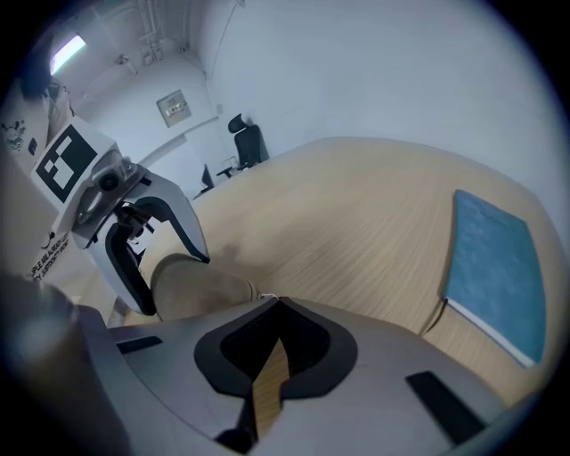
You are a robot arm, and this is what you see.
Seen from the camera, the spot at pixel (292,310) lies at a depth of 8 cm.
For the spot at pixel (331,155) versus the spot at pixel (350,298), closer to the camera is the spot at pixel (350,298).
Of the spot at pixel (339,264) and the spot at pixel (223,164), the lower depth value goes to the spot at pixel (339,264).
In camera coordinates, the spot at pixel (361,162) has a depth of 28 cm.
The spot at pixel (264,177) has a depth from the camera of 40 cm.
The spot at pixel (331,155) lies at a distance from the spot at pixel (223,164) of about 258 cm.
Straight-line distance, the spot at pixel (264,177) to the spot at pixel (361,162): 27 cm.
